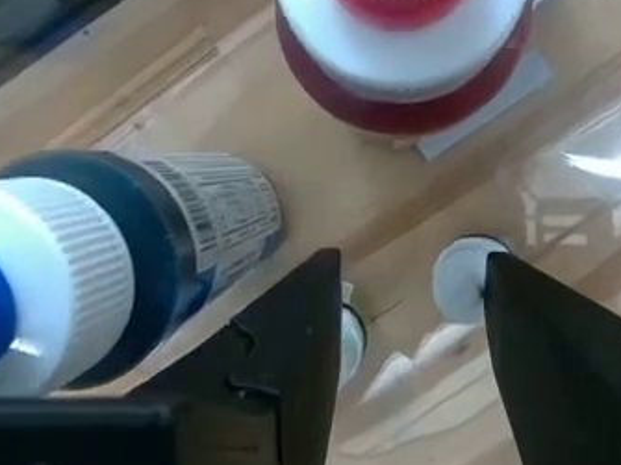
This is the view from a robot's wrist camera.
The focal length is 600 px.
Q: Should someone behind the camera, looking the same way, grab the white cap at <462, 263> with their right or left hand if they want to reach across their body?
A: Left
Q: If we cropped this photo down to only its right half, would the white cap at <462, 263> still be in it?
A: Yes
